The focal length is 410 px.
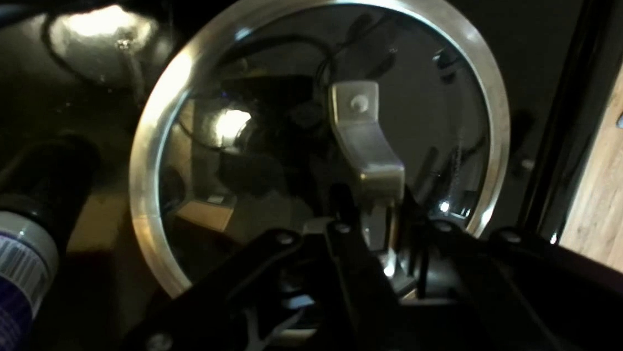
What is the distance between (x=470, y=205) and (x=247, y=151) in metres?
0.115

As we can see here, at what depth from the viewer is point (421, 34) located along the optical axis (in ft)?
0.580

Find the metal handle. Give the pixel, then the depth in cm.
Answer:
(363, 145), 15.5 cm

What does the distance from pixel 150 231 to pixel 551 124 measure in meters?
0.222

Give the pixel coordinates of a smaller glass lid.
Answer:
(296,151)

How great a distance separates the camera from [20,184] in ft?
0.545

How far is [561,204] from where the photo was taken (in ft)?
0.827

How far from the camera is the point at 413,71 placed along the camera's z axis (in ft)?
0.606

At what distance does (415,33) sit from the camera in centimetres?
17.6

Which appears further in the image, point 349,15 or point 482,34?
point 482,34

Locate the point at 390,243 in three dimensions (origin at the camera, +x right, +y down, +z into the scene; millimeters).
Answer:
(29, 25, 152)

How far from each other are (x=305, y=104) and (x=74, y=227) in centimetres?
11.9

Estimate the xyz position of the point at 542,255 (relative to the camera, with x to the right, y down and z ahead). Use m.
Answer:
(0.063, 0.022, 0.114)

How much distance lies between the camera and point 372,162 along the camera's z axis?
5.80 inches

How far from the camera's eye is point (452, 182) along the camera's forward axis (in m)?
0.206

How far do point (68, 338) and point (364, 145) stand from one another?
177mm

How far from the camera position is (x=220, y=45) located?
0.517 feet

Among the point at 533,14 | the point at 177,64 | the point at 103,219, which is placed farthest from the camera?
the point at 533,14

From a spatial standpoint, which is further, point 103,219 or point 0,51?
point 103,219
